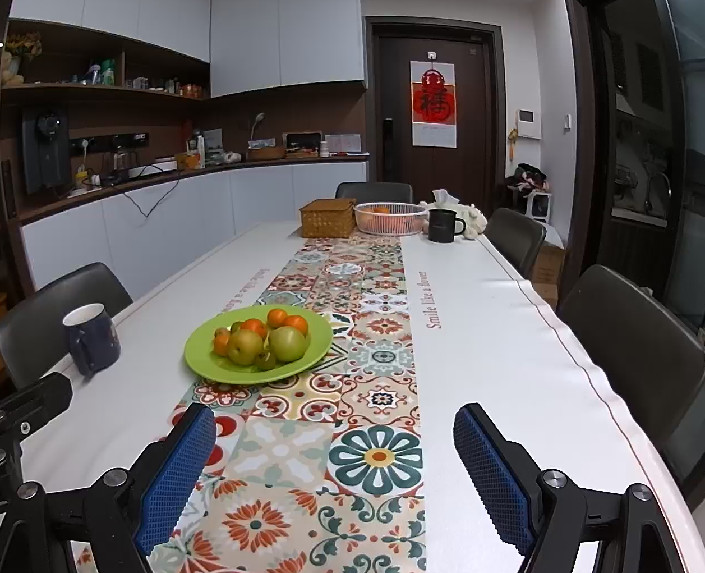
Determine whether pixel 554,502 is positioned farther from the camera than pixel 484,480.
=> No.
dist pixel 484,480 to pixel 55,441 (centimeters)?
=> 46.5 cm.
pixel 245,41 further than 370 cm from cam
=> No.
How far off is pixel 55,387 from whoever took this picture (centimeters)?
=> 10.4 cm.
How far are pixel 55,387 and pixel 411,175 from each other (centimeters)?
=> 258.4 cm.
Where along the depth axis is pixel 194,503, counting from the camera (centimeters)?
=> 24.4 cm.
